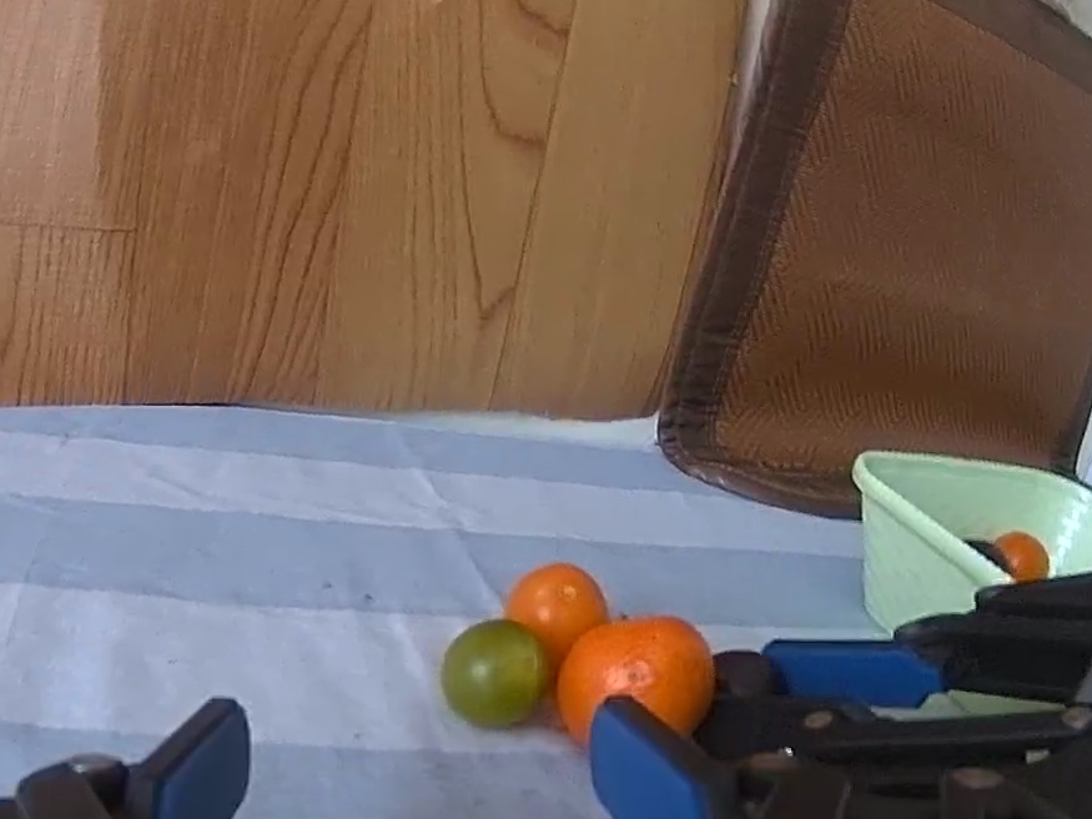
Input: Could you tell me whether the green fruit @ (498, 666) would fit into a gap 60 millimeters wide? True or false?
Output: True
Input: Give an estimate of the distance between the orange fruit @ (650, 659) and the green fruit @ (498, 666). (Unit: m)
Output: About 0.037 meters
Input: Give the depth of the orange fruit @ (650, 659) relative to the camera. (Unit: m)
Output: About 0.216 meters
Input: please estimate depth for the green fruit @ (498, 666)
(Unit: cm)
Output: About 22.3 centimeters
